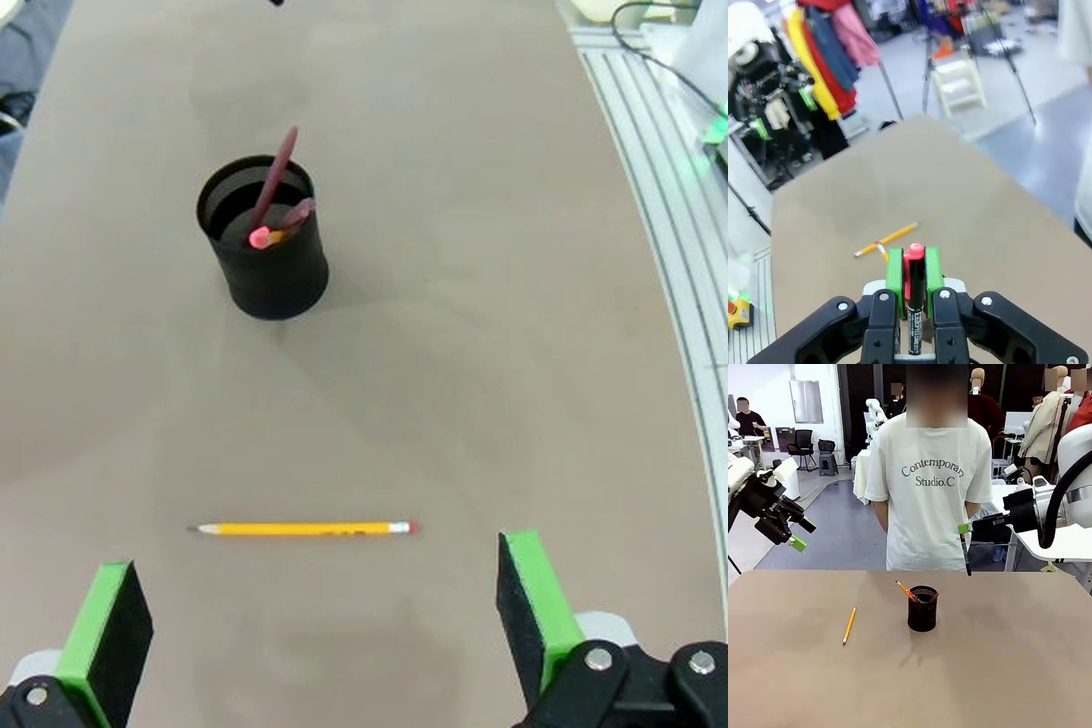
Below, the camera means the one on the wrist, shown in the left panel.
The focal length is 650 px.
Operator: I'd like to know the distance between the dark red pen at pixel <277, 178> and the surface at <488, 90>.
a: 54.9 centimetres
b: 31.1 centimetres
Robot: b: 31.1 centimetres
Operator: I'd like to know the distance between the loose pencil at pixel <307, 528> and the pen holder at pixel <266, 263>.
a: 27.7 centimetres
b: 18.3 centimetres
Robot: b: 18.3 centimetres
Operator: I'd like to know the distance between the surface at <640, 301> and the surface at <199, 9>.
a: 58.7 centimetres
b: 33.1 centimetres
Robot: a: 58.7 centimetres
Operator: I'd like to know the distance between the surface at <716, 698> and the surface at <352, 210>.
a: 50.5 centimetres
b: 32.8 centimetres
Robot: a: 50.5 centimetres
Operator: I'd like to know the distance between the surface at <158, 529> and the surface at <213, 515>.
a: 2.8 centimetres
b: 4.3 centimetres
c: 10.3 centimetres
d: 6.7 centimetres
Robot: b: 4.3 centimetres
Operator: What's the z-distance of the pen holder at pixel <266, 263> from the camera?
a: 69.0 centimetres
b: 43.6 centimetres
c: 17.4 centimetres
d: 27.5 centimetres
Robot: b: 43.6 centimetres
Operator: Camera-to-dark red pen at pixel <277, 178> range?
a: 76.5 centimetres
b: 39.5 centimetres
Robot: b: 39.5 centimetres
